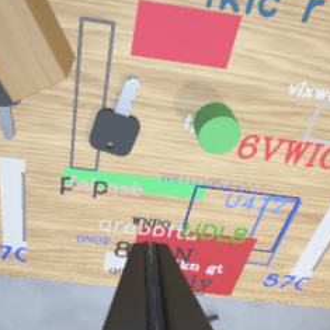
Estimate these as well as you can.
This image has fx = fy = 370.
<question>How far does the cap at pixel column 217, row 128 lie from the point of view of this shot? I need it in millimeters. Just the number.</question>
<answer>201</answer>
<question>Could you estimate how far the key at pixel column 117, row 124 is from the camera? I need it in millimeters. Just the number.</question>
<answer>211</answer>
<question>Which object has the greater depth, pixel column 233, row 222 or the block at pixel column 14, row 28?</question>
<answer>pixel column 233, row 222</answer>
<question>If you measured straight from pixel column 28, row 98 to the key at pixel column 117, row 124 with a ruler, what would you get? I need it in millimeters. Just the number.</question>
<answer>51</answer>
